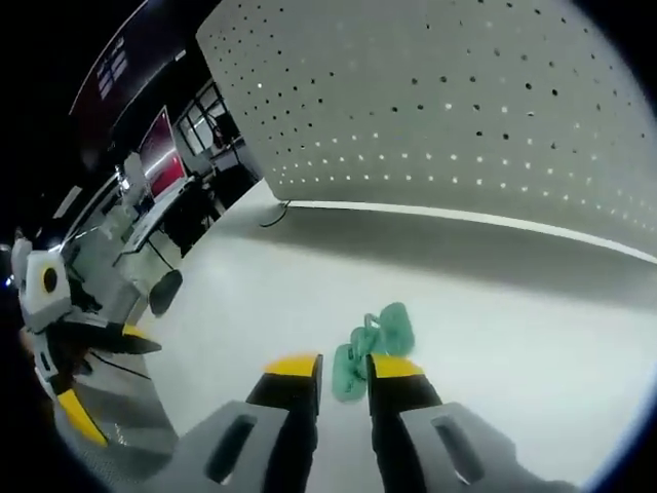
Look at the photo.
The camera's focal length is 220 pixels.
z offset pixel (x=393, y=154) from the green hook @ (x=372, y=347) (centimeters) ... 5.7
range the green hook @ (x=372, y=347) to pixel (x=241, y=164) (centimeters) ... 255.3
farther of the white desk @ (x=493, y=308) and pixel (x=215, y=342) ... pixel (x=215, y=342)
pixel (x=268, y=336) or pixel (x=388, y=221) farther away ... pixel (x=388, y=221)
range pixel (x=229, y=380) to the white desk @ (x=493, y=308) (centimeters) ... 25.0
range to pixel (x=437, y=310) (centimeters) ... 16.0
